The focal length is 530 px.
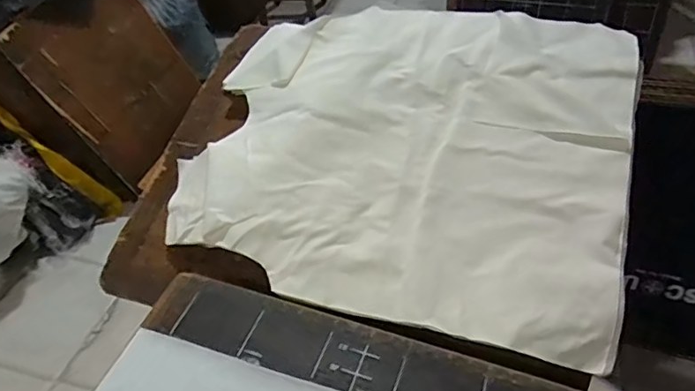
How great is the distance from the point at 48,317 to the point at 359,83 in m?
1.492

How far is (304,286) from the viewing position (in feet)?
2.594

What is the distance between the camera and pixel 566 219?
2.502 feet

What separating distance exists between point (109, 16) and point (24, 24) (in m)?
0.326

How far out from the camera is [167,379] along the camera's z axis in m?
0.655

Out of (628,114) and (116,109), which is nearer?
(628,114)

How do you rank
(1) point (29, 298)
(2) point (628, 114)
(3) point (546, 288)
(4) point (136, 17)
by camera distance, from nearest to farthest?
(3) point (546, 288)
(2) point (628, 114)
(1) point (29, 298)
(4) point (136, 17)

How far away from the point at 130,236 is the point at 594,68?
843mm

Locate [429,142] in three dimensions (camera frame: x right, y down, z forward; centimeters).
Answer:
(13.6, -8.8, 86.6)

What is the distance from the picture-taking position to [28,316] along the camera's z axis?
187.5 cm

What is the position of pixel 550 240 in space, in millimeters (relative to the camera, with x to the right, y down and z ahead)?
(297, 65, 755)

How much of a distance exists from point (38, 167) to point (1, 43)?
0.454 m

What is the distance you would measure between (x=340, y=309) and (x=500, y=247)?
0.818 feet

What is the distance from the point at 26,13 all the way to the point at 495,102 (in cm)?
160.0

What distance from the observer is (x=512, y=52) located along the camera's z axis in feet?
2.885

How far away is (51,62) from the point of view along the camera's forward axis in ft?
6.012

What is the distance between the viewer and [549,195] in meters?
0.785

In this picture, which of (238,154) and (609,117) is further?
(238,154)

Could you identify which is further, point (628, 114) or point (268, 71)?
point (268, 71)

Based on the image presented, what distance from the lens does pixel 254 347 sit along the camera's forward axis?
0.691 meters

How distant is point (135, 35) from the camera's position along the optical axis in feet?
7.004

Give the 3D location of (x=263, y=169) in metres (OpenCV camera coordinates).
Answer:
(-0.136, -0.044, 0.878)

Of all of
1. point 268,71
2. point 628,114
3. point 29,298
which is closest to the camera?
point 628,114
